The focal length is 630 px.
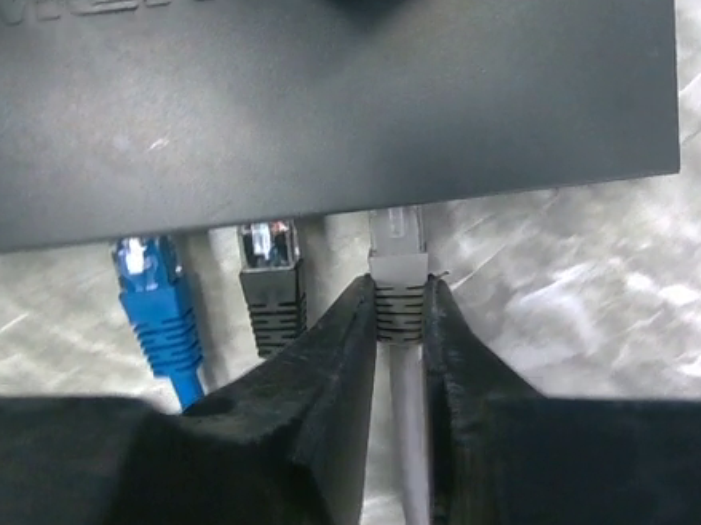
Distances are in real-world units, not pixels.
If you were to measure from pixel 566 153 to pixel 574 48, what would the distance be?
2.1 cm

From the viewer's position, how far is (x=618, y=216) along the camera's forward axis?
0.148 meters

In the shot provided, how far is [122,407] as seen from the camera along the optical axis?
37 mm

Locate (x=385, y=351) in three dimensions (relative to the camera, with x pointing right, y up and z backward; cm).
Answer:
(0.9, -2.2, -16.0)

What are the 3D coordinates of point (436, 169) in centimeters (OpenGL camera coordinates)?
(1.7, 1.9, -12.4)

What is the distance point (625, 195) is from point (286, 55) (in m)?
0.087

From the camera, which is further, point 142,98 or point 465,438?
point 142,98

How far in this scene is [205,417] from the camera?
0.239 ft

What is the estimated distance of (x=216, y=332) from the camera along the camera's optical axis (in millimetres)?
163

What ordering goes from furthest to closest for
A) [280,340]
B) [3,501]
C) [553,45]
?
[280,340] > [553,45] > [3,501]

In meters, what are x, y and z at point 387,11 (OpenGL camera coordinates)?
(0.007, 0.048, -0.118)

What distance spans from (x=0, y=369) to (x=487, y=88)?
0.140m

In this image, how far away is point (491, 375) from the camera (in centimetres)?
8.7

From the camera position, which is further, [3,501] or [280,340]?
[280,340]

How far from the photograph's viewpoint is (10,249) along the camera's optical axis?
13.8 cm

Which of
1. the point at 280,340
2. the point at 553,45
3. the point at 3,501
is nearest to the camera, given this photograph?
the point at 3,501

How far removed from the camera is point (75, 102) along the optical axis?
0.419 ft

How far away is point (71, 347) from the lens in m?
0.168

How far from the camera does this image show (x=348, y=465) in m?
0.099

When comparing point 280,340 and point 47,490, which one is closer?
point 47,490

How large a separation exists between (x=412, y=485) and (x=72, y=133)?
0.379 ft

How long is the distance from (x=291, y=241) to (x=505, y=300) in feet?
0.180

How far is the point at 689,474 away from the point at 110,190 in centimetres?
12.2
